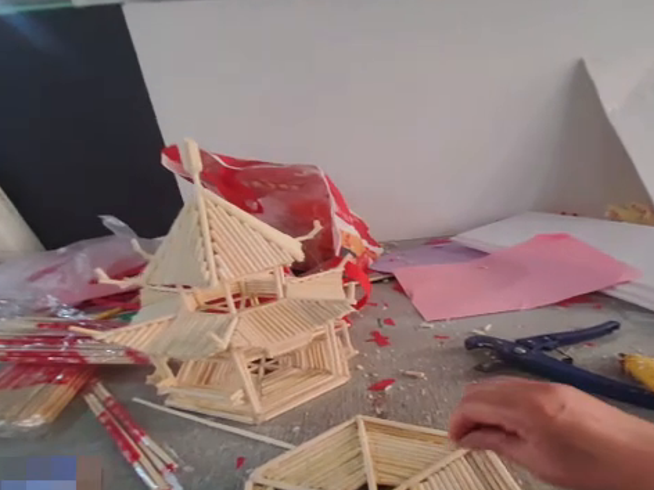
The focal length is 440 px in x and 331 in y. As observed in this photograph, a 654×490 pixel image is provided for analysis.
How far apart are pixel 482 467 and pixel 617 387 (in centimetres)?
15.4

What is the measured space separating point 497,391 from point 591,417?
5.0cm

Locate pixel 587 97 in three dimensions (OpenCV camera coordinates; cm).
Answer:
(50.2, -36.7, 86.2)

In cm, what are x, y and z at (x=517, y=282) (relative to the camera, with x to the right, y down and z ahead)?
(27.0, 7.1, 58.8)

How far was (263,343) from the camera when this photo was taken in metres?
0.35

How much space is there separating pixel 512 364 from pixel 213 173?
523 millimetres

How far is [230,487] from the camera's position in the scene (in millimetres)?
281

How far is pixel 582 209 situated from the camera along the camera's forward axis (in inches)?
35.54

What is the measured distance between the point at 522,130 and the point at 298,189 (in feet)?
1.67

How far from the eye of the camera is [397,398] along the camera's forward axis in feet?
1.20

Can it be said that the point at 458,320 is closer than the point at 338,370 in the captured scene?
No

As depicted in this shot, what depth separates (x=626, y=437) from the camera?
178 millimetres

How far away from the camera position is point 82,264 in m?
0.76

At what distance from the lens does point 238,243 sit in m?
0.36

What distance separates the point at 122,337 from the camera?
14.10 inches

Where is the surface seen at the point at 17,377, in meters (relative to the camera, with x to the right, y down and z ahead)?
(-0.313, 0.183, 0.456)

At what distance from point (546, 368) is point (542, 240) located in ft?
1.31

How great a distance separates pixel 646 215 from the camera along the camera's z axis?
32.28 inches

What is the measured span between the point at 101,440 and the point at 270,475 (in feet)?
0.56
